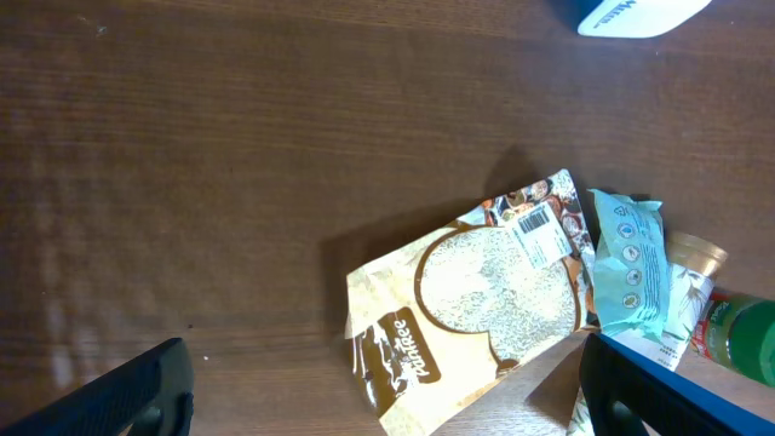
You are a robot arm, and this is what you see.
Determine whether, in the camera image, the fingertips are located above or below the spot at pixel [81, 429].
above
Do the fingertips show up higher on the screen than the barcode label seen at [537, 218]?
no
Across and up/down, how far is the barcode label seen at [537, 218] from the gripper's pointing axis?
right by 12.5 cm, then down by 7.4 cm
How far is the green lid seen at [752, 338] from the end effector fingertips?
35.4 cm
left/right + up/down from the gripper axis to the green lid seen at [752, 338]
right by 28.1 cm, then down by 14.3 cm
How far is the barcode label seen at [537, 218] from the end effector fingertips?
27.1 cm
